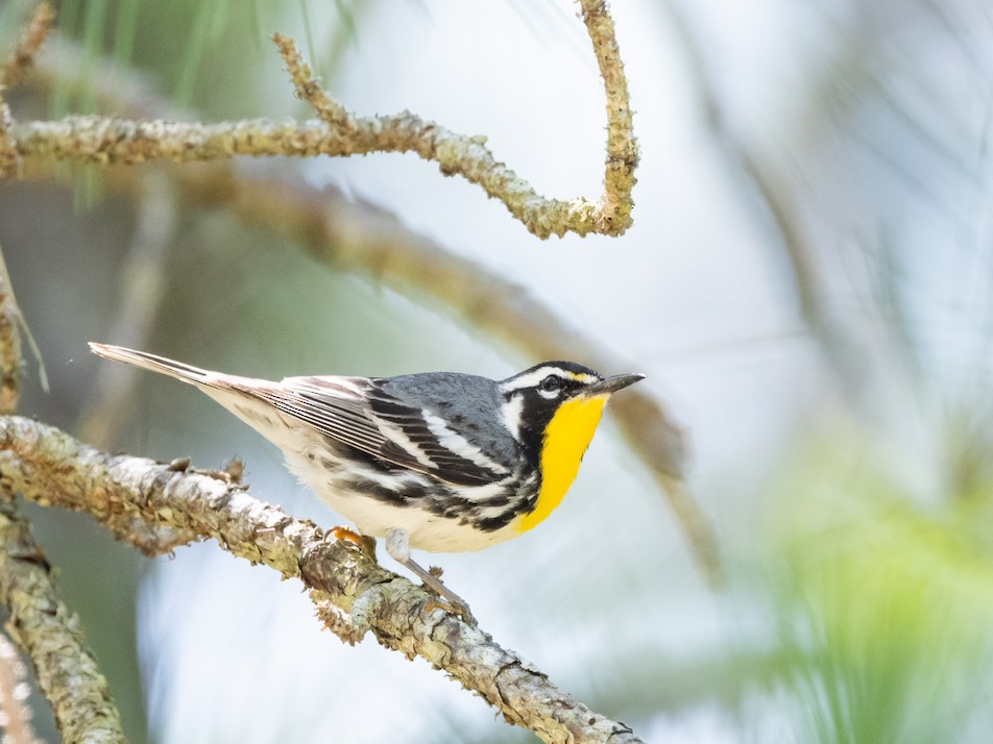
open gripper how much for the bird at x=421, y=447?
[1] 0.03 m [2] 0.07 m [3] 0.05 m [4] 0.02 m
Answer:
3
how far away is the bird at x=421, y=447 from the camera in this shot
[1] 0.41 m [2] 0.25 m
Answer:
1
